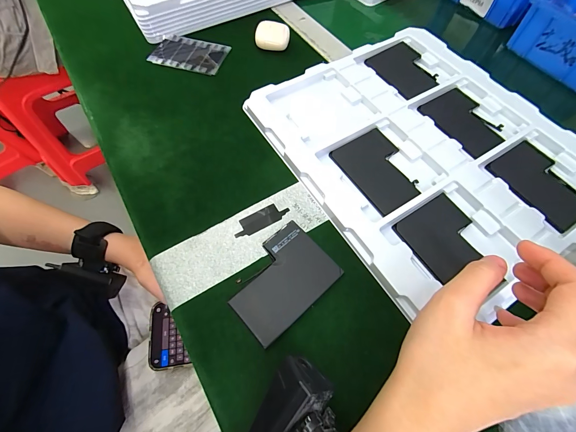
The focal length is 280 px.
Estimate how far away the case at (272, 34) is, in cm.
38.7
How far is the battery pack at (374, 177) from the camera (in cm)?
29.2
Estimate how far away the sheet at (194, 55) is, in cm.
38.1
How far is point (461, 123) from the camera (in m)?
0.317
